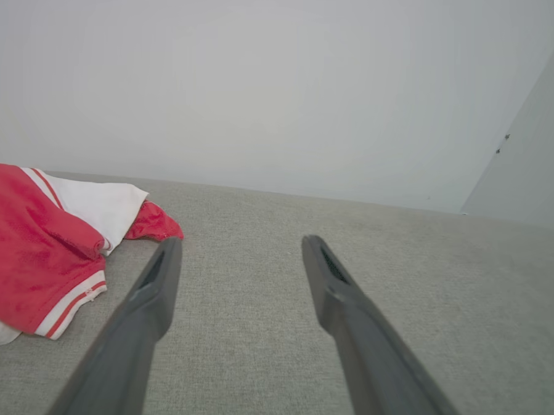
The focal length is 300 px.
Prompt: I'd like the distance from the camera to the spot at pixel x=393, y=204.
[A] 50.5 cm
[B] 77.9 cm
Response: B

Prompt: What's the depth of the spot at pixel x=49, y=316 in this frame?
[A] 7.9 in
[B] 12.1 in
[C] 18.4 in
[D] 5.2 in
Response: A

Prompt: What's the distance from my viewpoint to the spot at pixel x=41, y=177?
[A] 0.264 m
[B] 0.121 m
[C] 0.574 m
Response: A

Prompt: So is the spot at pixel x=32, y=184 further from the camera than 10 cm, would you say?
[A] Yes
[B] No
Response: A

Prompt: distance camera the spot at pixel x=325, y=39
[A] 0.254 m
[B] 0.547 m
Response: B

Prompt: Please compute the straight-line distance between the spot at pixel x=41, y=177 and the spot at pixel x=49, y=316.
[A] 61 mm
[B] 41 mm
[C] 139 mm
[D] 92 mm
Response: C

